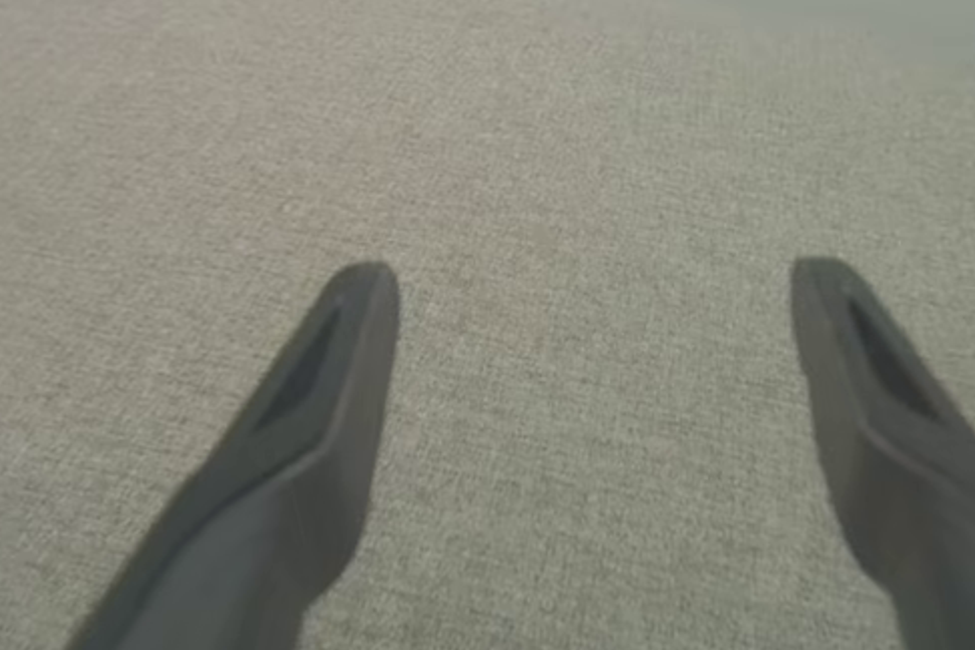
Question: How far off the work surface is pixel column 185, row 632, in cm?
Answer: 10.9 centimetres.

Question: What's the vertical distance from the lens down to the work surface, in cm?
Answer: 17.4 centimetres.

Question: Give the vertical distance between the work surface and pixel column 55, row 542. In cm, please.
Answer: 0.0 centimetres.

